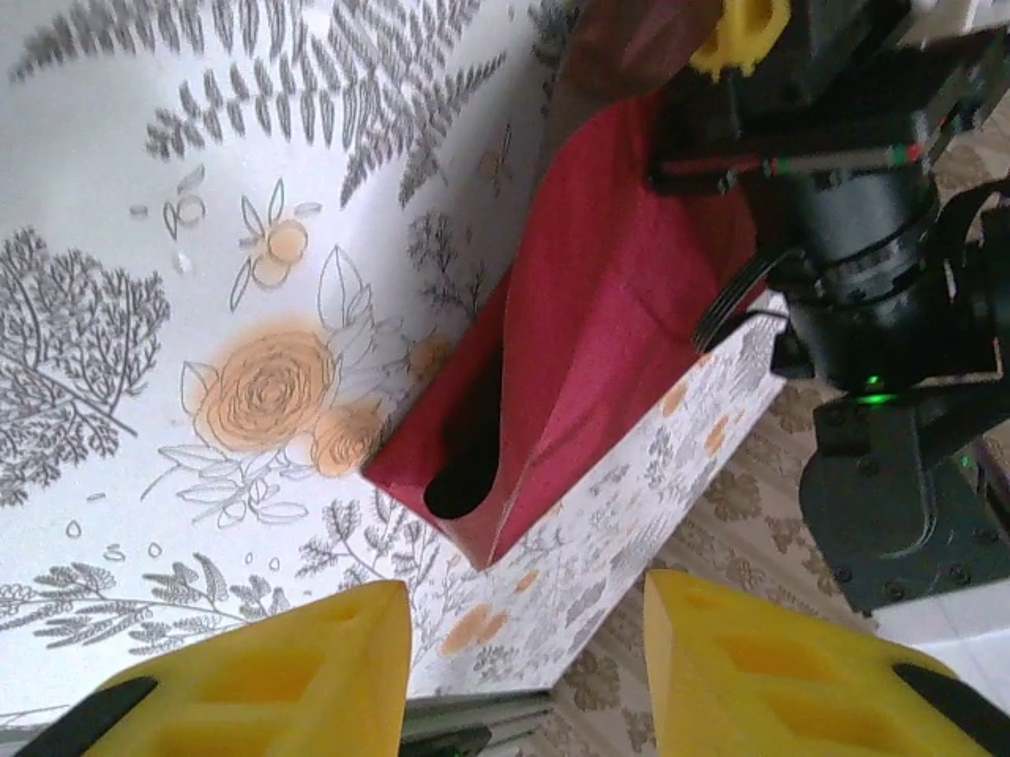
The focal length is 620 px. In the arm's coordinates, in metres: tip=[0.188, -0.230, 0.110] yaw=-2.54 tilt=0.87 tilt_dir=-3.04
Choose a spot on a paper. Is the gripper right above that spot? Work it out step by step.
Paper: at (616, 317)
Where the gripper would land: (206, 310)
Error right in the picture ≈ 0.134 m
Error up in the picture ≈ -0.072 m
Picture right, in the arm's axes = (cos(yaw), sin(yaw)) = (cos(-2.54), sin(-2.54)) = (-0.824, -0.566)
Picture up, in the arm's axes = (-sin(yaw), cos(yaw)) = (0.566, -0.824)
Move = error right × picture right + error up × picture up = 0.134 × (-0.824, -0.566) + (-0.072) × (0.566, -0.824) = (-0.151, -0.017) m
Goal = tip + move = (0.188, -0.230) + (-0.151, -0.017) = (0.037, -0.247) m
Length of the move = √((-0.151)² + (-0.017)²) = 0.152 m
Lined up (within 0.02 m)? 0.152 ≥ 0.02, so no
